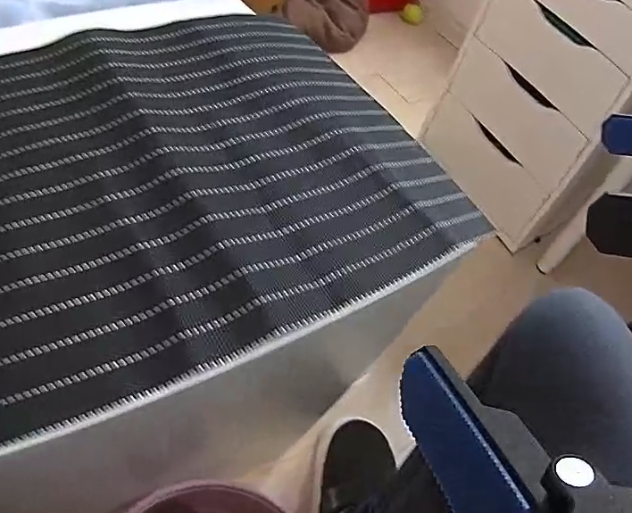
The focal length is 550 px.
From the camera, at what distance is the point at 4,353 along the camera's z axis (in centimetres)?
23.1

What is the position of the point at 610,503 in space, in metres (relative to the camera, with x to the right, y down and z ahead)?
(0.047, 0.038, 0.070)

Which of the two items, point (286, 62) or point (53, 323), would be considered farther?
point (286, 62)

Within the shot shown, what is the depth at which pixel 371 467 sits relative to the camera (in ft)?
2.375

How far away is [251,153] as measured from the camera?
369 millimetres

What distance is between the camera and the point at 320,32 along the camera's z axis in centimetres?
138.4

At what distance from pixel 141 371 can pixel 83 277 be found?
0.205 feet

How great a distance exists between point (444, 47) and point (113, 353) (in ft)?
5.488

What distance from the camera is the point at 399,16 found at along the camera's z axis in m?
1.702

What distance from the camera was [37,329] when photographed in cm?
24.4

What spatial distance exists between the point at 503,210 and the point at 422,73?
56.8 centimetres

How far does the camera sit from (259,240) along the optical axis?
32.3cm

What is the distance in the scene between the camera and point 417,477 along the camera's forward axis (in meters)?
0.456

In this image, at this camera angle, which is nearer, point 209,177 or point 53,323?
point 53,323

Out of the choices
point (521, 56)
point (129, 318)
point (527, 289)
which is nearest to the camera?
point (129, 318)

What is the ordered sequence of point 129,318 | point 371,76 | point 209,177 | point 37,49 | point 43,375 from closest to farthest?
point 43,375 < point 129,318 < point 209,177 < point 37,49 < point 371,76

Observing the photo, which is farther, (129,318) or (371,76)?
(371,76)

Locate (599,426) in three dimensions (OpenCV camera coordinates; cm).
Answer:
(18.5, 10.8, 30.5)

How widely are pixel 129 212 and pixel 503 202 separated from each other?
0.992 meters

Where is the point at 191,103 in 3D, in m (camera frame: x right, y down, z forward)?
(-0.089, -0.113, 0.384)

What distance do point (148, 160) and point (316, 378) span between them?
21.3cm

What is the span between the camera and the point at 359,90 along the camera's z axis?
0.471 metres

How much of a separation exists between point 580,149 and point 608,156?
0.080 metres
